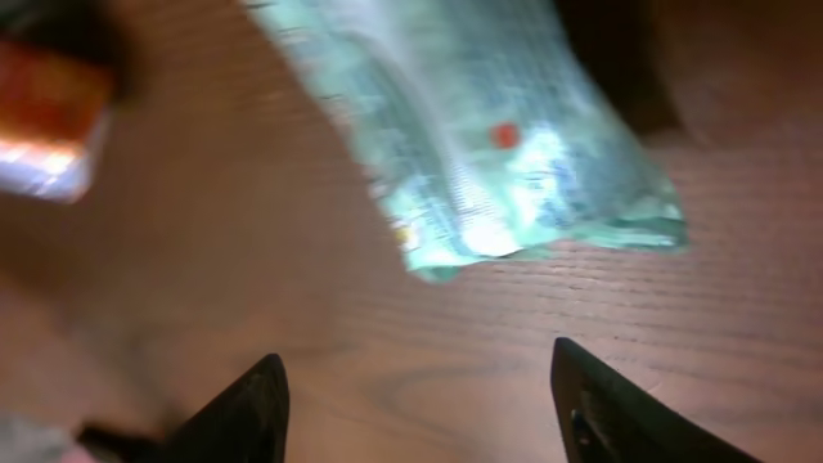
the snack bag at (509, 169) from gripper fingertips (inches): 2
